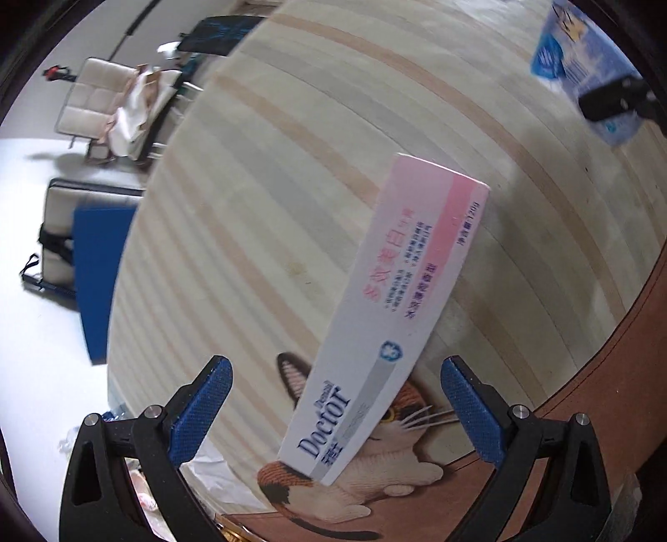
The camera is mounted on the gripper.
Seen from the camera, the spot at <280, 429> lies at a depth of 18.7 cm.
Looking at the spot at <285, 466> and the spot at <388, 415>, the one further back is the spot at <285, 466>.
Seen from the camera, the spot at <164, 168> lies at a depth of 19.9 cm.
